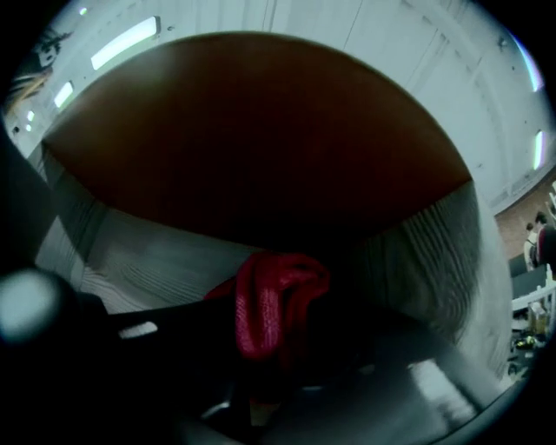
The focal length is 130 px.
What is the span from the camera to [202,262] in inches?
4.43

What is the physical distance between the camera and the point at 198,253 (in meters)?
0.116

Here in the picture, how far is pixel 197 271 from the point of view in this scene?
0.108 m

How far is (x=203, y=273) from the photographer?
109 millimetres

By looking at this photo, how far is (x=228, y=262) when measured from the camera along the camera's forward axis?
118 millimetres

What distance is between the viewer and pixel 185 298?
0.098m

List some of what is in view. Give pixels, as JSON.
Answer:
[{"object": "bunched red cloth", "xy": [274, 300]}]
